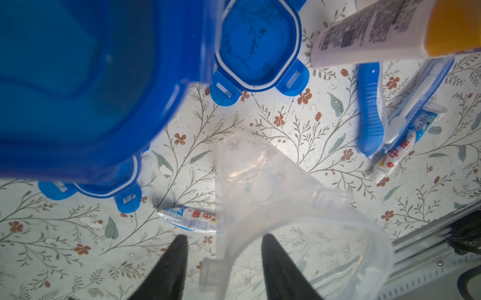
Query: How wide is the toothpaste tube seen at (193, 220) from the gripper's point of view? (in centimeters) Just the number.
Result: 2.8
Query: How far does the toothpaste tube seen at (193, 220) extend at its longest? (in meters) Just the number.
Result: 0.073
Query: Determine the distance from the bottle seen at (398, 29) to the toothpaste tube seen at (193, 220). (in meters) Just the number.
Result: 0.237
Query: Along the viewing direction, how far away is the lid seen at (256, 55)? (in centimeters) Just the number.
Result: 16.1
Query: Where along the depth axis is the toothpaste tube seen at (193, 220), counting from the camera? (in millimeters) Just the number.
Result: 217
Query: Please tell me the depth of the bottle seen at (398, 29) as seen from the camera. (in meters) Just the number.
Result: 0.088
